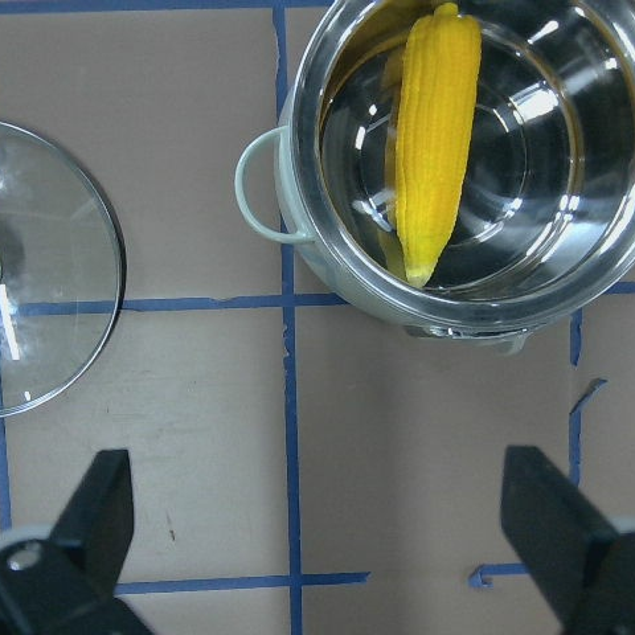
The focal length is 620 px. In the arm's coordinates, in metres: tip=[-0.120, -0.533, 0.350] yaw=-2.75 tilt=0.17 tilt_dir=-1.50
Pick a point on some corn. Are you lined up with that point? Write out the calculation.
Corn: at (443, 42)
Where the gripper would land: (273, 344)
Gap right in the image ≈ 0.110 m
Gap up in the image ≈ 0.203 m
Image right, in the arm's axes = (cos(yaw), sin(yaw)) = (cos(-2.75), sin(-2.75)) = (-0.924, -0.382)
Image up, in the arm's axes = (-sin(yaw), cos(yaw)) = (0.382, -0.924)
Move = gap right × image right + gap up × image up = 0.110 × (-0.924, -0.382) + 0.203 × (0.382, -0.924) = (-0.024, -0.230) m
Goal = tip + move = (-0.120, -0.533) + (-0.024, -0.230) = (-0.144, -0.763) m
Length of the move = √((-0.024)² + (-0.230)²) = 0.231 m
Lined up (within 0.02 m)? 0.231 ≥ 0.02, so no
